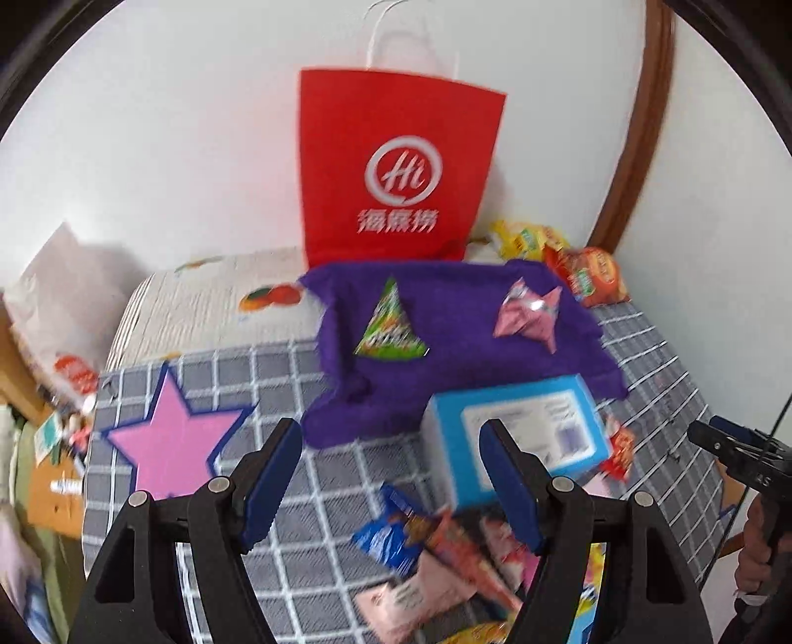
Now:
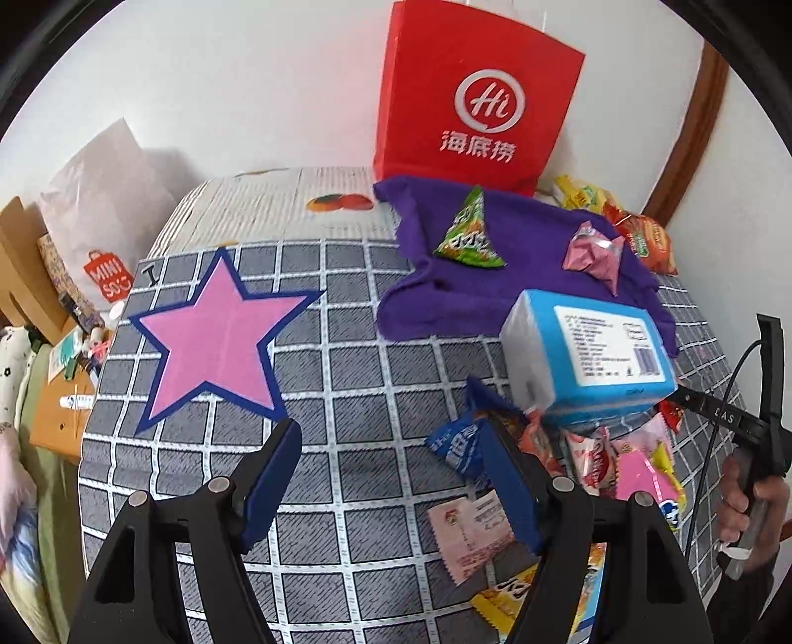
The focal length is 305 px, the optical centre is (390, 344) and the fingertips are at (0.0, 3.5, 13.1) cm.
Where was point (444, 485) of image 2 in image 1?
[370, 574]
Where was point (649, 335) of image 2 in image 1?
[577, 406]
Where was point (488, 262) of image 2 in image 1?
[409, 353]
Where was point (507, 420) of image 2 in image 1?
[418, 521]
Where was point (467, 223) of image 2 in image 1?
[384, 317]
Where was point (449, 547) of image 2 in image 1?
[379, 622]
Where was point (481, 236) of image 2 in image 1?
[399, 330]
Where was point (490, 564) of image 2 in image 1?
[419, 632]
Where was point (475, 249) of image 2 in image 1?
[393, 344]
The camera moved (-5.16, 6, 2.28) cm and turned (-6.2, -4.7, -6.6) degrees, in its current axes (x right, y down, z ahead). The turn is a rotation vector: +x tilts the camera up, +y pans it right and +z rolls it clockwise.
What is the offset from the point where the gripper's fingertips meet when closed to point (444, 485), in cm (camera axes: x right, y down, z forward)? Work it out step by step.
Match in image 1: (370, 574)
Lens distortion: too large to triangulate
Depth by eye ≈ 17.7 cm
Right of the camera ≈ 3.4 cm
Down from the camera ≈ 8.9 cm
Offset = (right, down, depth) - fingertips = (3.4, 8.9, 17.7) - (0.0, 3.5, 13.1) = (3.4, 5.4, 4.6) cm
Between the fingers? no
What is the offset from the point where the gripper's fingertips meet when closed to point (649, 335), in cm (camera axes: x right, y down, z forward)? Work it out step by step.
Match in image 1: (577, 406)
Lens distortion: too large to triangulate
Depth by eye ≈ 19.8 cm
Right of the camera ≈ 23.0 cm
Down from the camera ≈ -0.8 cm
Offset = (right, down, depth) - fingertips = (23.0, -0.8, 19.8) - (0.0, 3.5, 13.1) = (23.0, -4.3, 6.7) cm
Between the fingers? no
